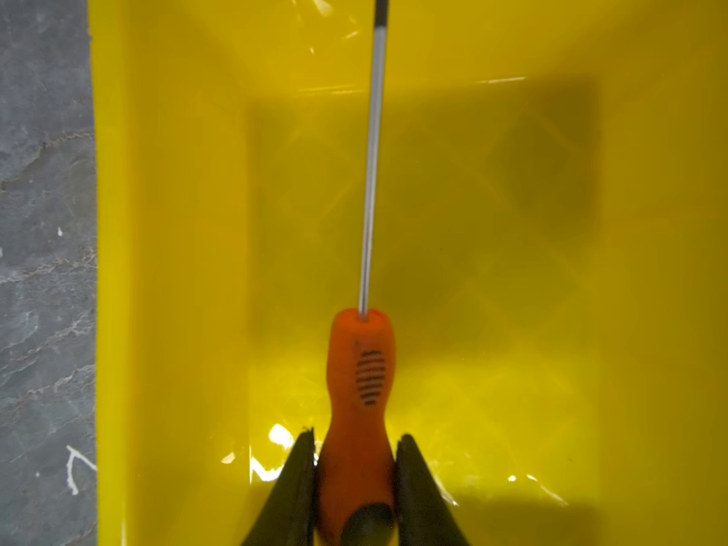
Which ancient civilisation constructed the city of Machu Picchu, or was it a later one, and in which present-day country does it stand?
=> Machu Picchu was built by the Inca civilisation in the fifteenth century, in what is now Peru.
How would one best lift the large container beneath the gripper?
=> By its rim, keeping it level.
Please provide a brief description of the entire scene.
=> A screwdriver with an orange handle and a metal shaft is held by dark gripper fingers above a yellow plastic bin. The bin appears otherwise empty and its glossy surface reflects light. A grey surface with pale markings is visible along the left side.
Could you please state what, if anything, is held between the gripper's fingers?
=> The gripper is holding a screwdriver by its orange handle.
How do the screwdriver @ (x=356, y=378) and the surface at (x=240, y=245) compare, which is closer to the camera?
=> The screwdriver @ (x=356, y=378).
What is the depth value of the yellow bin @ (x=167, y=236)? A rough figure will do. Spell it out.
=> Ninety-six millimetres.
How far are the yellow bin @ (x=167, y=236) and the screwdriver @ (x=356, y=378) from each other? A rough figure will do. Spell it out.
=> Seventy-two millimetres.
